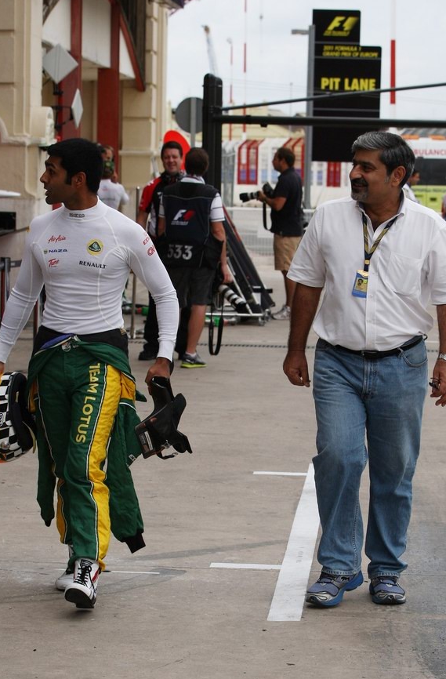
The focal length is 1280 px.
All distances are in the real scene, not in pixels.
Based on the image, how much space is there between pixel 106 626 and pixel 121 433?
2.47 ft

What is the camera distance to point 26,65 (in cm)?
1468

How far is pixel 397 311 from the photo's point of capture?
489 centimetres

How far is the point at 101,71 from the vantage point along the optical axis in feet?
72.0

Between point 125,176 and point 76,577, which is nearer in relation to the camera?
point 76,577

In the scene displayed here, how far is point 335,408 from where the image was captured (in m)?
4.92

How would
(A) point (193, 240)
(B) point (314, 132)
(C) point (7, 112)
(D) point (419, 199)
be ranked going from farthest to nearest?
(D) point (419, 199)
(B) point (314, 132)
(C) point (7, 112)
(A) point (193, 240)

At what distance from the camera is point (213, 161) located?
15.2 m

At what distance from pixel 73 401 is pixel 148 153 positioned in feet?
61.8

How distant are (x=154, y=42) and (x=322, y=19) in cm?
364

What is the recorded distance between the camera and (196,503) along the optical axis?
21.6 feet

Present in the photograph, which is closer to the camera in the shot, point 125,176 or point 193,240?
point 193,240

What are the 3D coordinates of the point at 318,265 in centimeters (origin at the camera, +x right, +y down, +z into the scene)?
(37, -29, 501)

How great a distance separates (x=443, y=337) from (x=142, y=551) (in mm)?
1716

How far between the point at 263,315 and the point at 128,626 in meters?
10.3

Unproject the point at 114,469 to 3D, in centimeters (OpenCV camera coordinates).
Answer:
(-42, 51, 499)

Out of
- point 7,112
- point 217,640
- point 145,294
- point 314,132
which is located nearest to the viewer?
point 217,640

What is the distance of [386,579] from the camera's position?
5.02 m

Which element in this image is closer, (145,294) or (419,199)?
(145,294)

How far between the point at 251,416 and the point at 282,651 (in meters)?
4.61

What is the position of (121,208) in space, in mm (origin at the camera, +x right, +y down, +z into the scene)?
(-1399, -1805, 17729)

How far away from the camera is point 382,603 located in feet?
16.4

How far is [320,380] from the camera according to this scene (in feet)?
16.4
